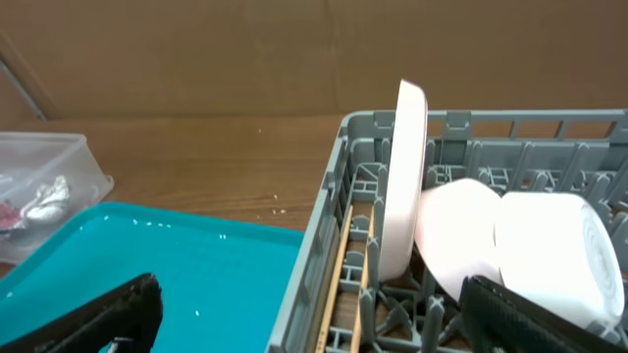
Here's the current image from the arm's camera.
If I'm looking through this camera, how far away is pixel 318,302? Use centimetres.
29.3 centimetres
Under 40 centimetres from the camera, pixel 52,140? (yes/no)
No
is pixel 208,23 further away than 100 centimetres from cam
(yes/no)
No
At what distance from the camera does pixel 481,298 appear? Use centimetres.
8.4 centimetres
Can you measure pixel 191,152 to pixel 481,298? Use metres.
0.619 metres
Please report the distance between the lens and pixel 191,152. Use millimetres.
630 millimetres
